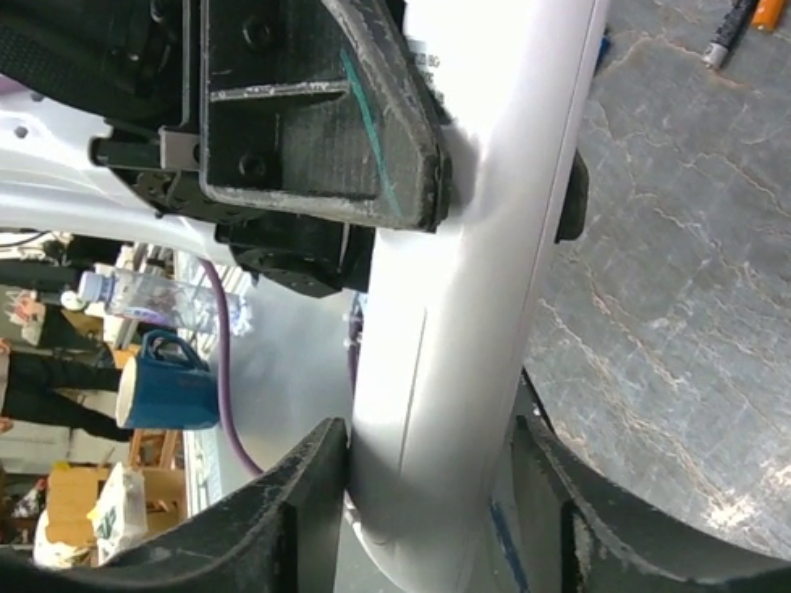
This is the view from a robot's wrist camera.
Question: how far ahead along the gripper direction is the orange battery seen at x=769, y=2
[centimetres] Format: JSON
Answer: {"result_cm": 22.3}

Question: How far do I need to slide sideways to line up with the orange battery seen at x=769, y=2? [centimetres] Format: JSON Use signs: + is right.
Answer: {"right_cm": 15.7}

